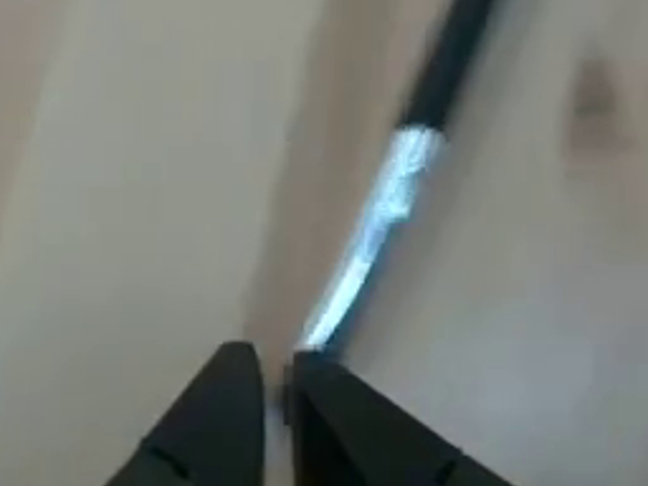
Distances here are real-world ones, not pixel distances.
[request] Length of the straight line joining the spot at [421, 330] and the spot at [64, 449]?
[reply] 5.9 cm
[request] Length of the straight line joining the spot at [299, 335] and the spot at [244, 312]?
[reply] 0.9 cm
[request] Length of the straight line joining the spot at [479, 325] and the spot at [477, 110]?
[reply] 3.6 cm
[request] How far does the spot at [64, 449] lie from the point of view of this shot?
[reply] 12.4 cm
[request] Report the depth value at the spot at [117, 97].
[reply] 13.7 cm
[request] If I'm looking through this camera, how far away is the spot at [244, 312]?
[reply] 13.0 cm
